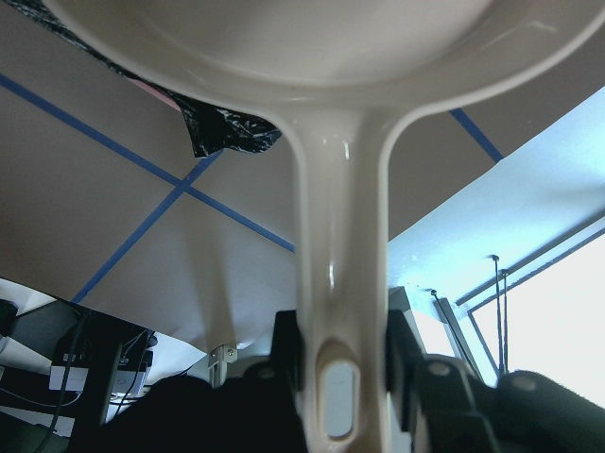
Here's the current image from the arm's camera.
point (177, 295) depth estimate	56 cm
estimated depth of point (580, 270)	179 cm
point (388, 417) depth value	14 cm
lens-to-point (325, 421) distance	15 cm
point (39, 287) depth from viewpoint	52 cm
